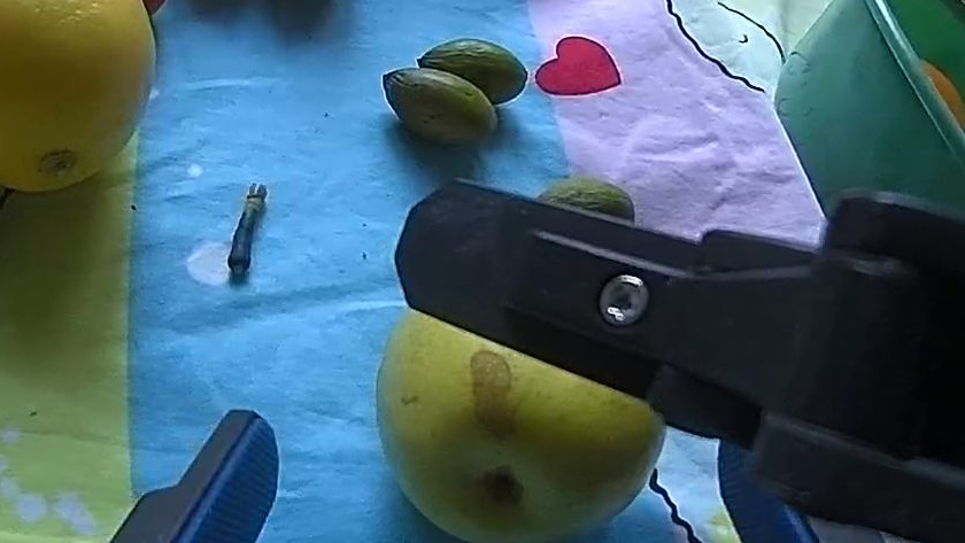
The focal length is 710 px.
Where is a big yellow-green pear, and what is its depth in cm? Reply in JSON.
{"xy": [508, 441], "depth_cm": 10.5}
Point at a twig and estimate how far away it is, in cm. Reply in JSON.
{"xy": [246, 231], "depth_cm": 15.2}
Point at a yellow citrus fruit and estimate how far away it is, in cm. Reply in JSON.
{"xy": [43, 62], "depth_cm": 10.5}
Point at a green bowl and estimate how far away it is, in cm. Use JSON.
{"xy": [852, 108], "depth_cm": 20.0}
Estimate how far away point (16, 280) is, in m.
0.123
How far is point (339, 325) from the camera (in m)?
0.153
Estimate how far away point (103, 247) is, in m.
0.137
